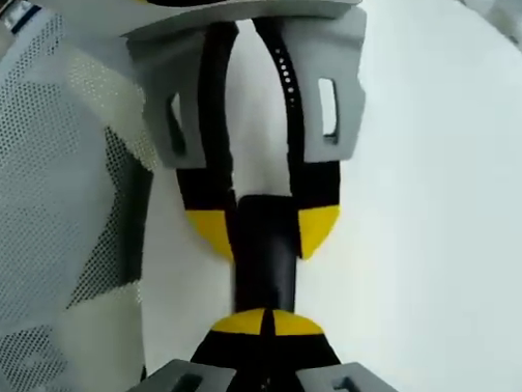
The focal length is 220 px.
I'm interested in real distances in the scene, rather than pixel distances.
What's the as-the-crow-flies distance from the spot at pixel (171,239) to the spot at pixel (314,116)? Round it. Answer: Around 13 centimetres.
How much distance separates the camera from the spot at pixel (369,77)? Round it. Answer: Depth: 17 centimetres.
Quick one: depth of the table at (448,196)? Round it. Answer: It's 14 centimetres away.
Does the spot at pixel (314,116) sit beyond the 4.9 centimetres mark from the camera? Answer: yes
